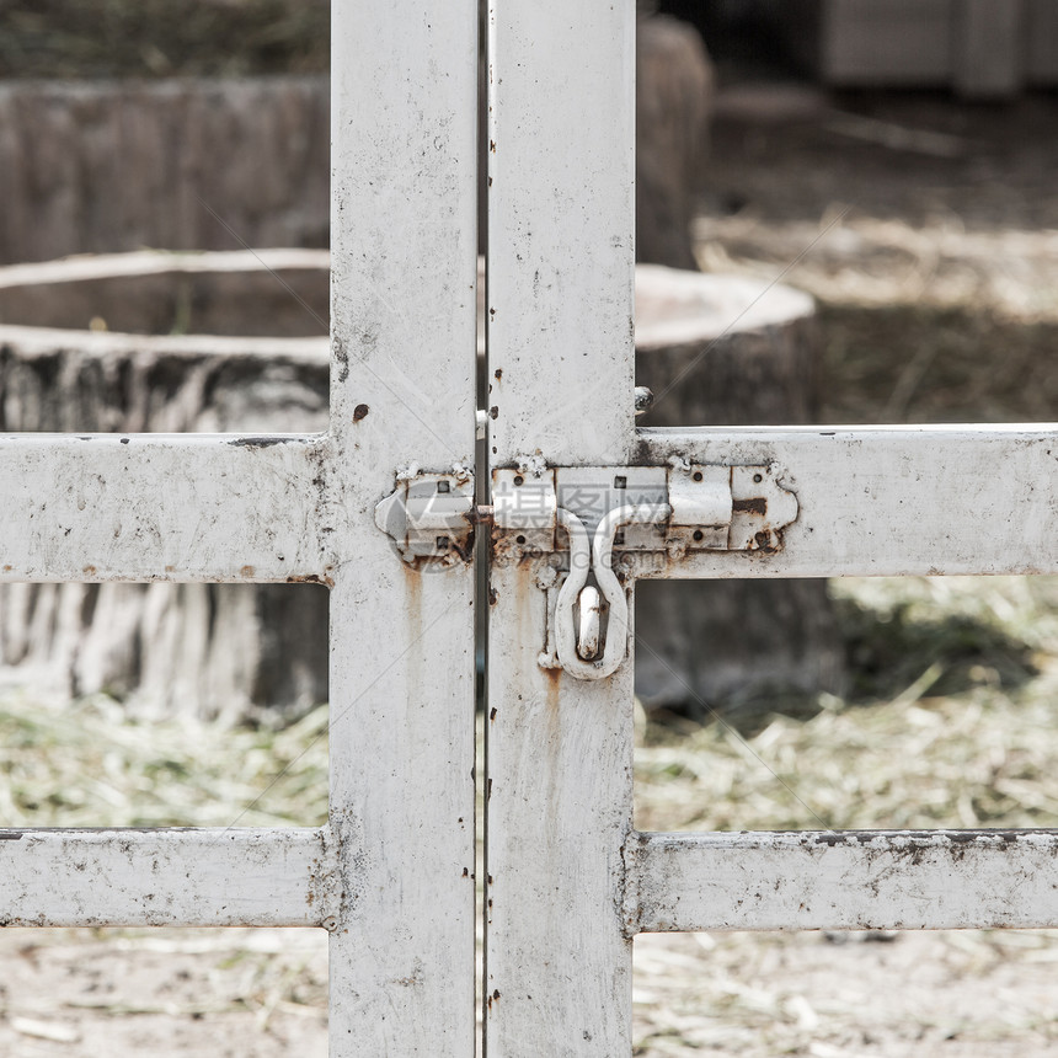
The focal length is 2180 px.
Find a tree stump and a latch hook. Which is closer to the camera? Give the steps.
Tree stump: pixel (728, 388), depth ~ 168.1 cm
Latch hook: pixel (604, 583), depth ~ 74.1 cm
Compare the depths: 74.1 < 168.1
Closer: latch hook
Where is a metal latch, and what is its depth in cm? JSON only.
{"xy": [625, 528], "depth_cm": 74.7}
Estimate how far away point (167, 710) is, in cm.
164.1
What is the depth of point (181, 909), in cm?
76.3
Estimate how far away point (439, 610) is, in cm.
74.9
